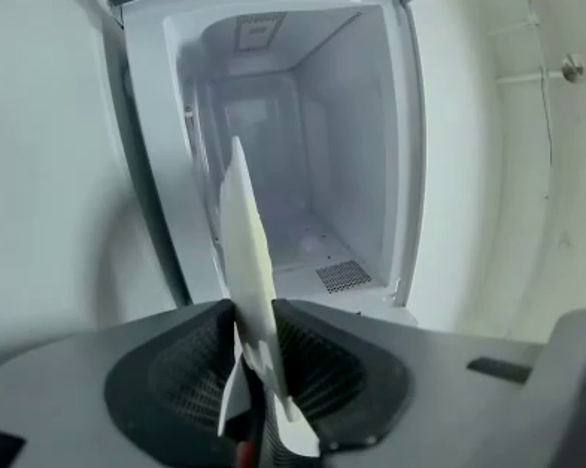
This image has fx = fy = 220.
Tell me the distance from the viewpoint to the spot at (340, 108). It's 0.271 meters away.
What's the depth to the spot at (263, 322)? It's 0.105 meters away.
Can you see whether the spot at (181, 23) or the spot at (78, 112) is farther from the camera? The spot at (181, 23) is further.
